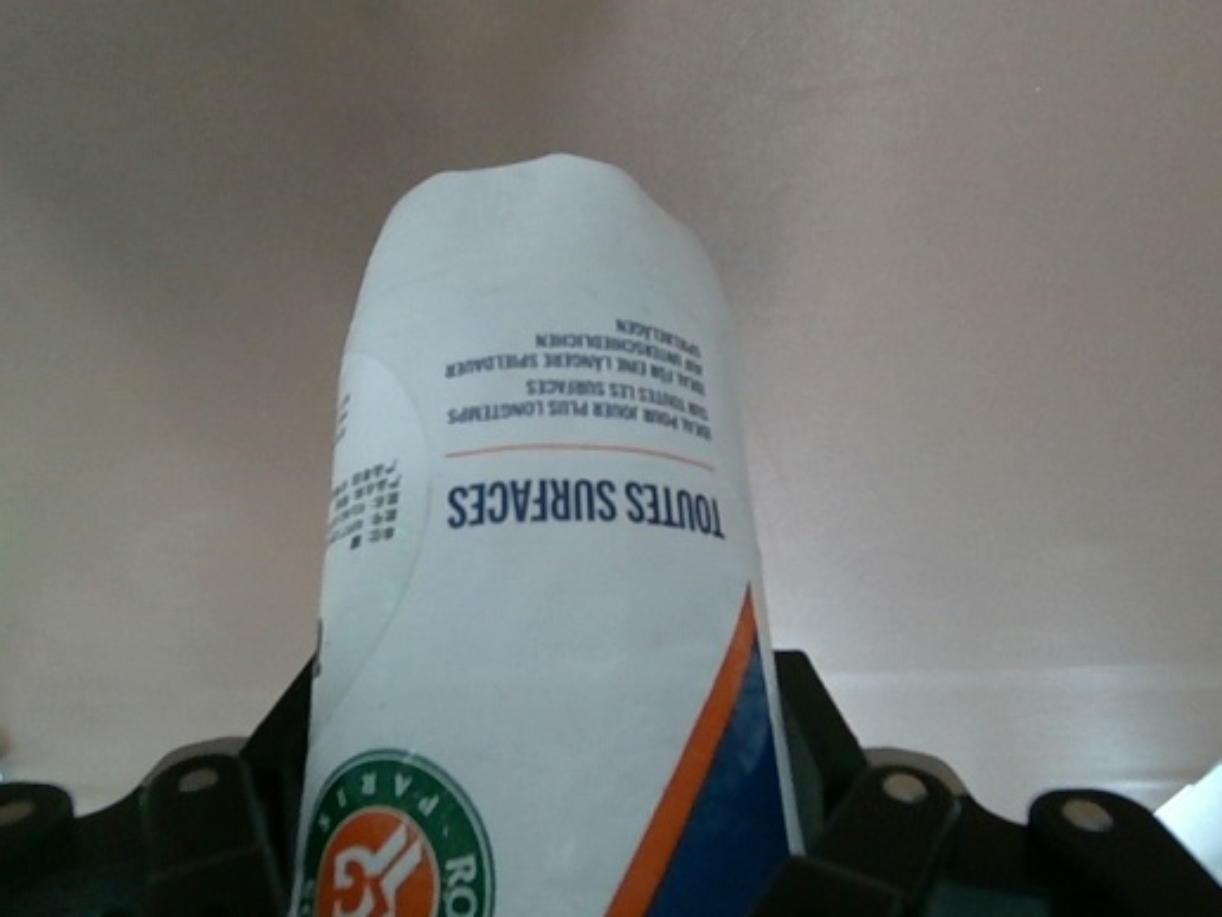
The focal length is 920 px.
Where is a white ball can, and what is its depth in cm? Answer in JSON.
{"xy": [550, 735], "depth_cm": 10.7}
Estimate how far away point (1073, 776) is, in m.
0.73
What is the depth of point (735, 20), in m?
0.25
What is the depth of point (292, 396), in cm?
37.1
